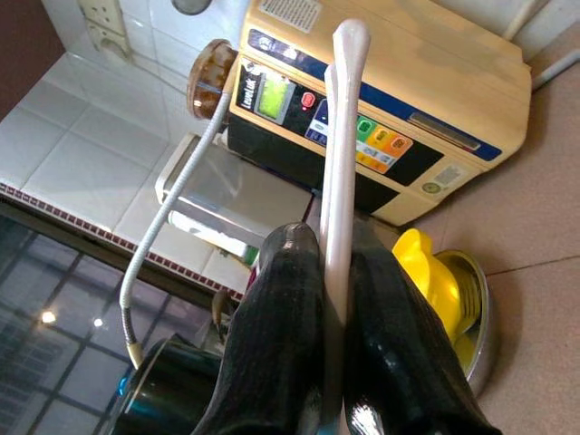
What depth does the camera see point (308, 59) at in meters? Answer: 0.322 m, roughly.
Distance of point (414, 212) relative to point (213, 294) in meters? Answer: 0.609 m or so.
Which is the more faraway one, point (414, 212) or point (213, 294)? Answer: The farther one is point (213, 294).
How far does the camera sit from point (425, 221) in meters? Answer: It's roughly 0.485 m from the lens.
